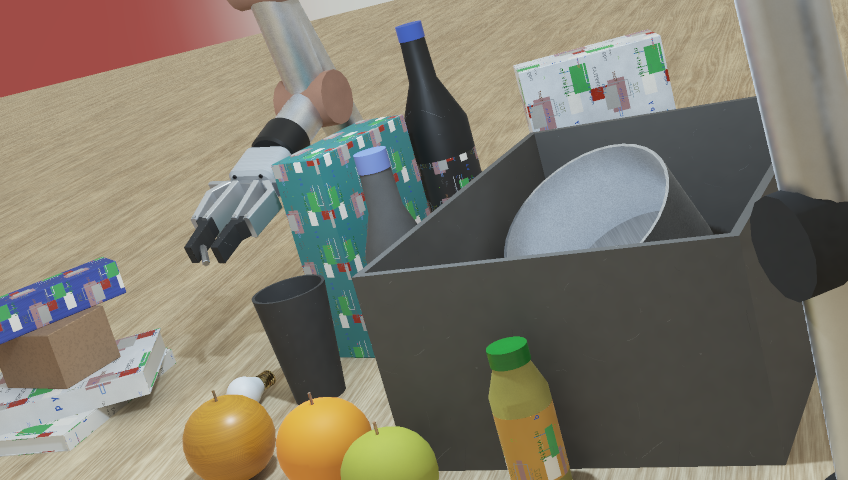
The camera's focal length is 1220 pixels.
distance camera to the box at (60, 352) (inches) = 50.0
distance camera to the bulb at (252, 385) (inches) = 47.0
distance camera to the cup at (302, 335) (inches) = 45.0
